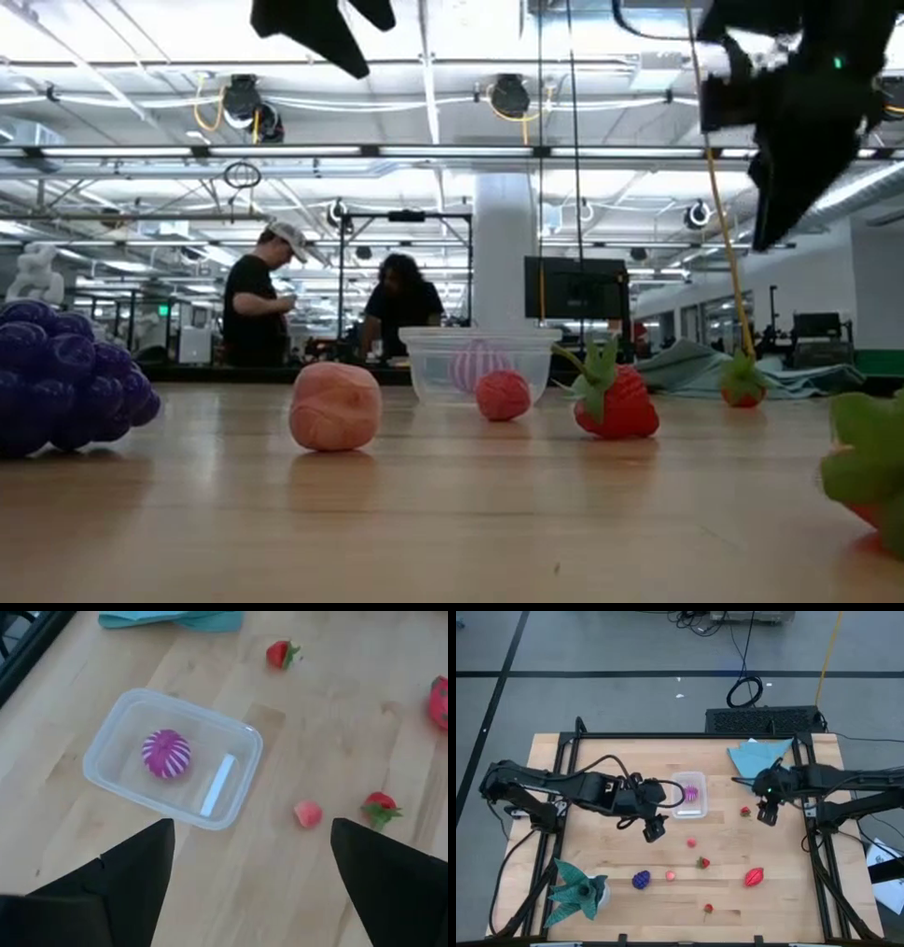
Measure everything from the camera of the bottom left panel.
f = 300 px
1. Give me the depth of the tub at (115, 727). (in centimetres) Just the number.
34.4
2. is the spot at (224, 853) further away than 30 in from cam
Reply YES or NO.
NO.
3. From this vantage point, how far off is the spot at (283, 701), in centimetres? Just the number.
40.0
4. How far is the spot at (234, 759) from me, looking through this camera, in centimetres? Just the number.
37.4
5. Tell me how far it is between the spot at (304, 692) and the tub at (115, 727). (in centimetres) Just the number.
24.6
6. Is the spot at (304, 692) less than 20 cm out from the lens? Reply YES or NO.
NO.
